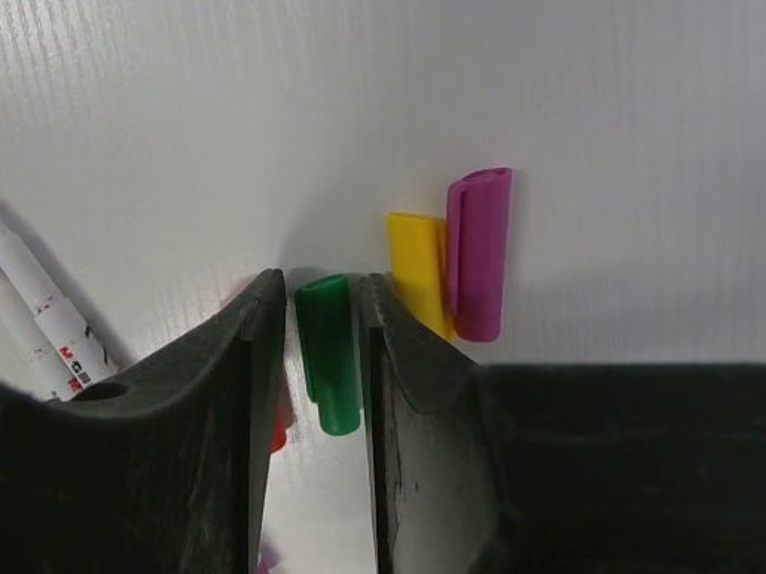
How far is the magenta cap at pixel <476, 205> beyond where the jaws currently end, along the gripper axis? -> Around 0.6 centimeters forward.
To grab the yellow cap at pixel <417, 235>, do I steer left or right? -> Right, I think.
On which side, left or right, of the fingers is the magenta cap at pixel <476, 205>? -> Right.
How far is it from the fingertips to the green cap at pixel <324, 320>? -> It measures 1.1 centimeters.
